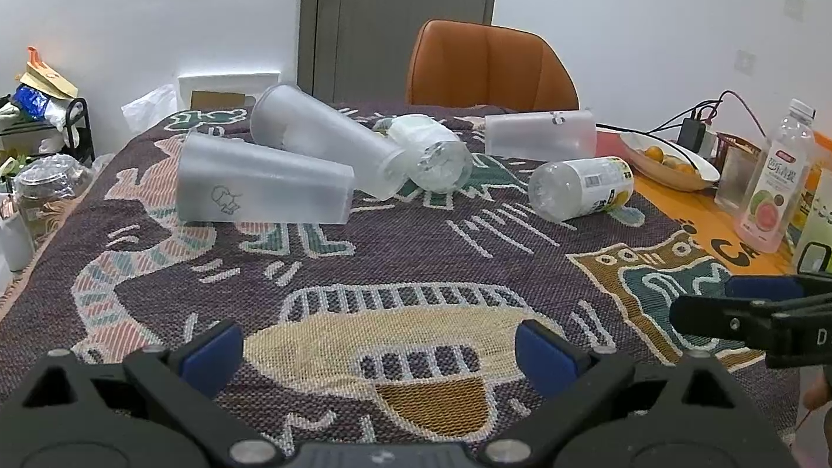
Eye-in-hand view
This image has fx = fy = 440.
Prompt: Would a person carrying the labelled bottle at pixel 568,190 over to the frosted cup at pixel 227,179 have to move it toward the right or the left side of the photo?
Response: left

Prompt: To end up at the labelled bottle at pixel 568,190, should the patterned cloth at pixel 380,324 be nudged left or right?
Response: right

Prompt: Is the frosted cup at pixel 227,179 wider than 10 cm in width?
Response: nope

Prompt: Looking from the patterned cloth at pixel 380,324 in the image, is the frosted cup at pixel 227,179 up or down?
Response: up

